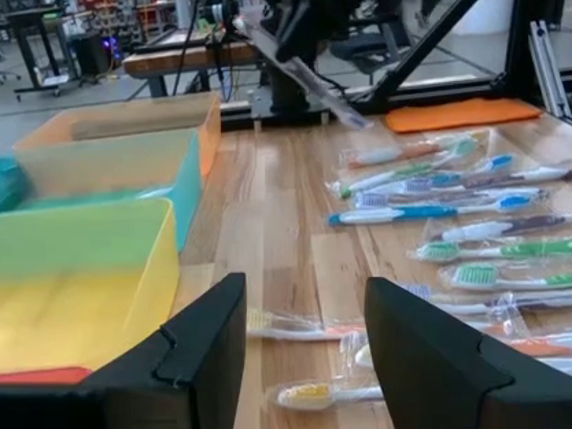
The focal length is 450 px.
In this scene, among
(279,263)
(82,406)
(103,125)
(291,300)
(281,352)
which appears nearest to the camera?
(82,406)

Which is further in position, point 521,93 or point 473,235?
point 521,93

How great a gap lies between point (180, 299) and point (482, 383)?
1.096 feet

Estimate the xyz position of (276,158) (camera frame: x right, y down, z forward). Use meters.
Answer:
(-0.014, -0.080, 0.636)

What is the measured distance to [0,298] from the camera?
1.286ft

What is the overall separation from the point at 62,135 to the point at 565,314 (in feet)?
2.212

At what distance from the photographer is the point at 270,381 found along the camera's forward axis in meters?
0.294

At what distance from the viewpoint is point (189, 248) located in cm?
44.3

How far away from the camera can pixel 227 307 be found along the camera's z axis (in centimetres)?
8.5

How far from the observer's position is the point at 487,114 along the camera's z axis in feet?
2.311

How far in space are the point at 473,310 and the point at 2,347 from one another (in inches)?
14.25

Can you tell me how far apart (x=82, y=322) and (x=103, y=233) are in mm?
79

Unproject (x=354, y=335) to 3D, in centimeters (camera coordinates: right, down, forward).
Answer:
(4.9, 8.7, 32.0)

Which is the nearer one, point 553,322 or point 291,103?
point 553,322

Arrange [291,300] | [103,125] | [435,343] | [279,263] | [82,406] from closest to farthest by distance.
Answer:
[82,406] < [435,343] < [291,300] < [279,263] < [103,125]

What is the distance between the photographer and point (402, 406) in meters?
0.084

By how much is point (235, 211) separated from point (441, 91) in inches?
18.87

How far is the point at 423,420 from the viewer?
7.6cm

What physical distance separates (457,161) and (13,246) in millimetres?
500

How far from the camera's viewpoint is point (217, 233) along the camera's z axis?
18.36 inches

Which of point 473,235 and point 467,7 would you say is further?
point 467,7

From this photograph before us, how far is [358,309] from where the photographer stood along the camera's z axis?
346mm

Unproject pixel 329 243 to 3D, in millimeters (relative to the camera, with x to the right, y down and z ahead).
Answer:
(42, 28, 434)
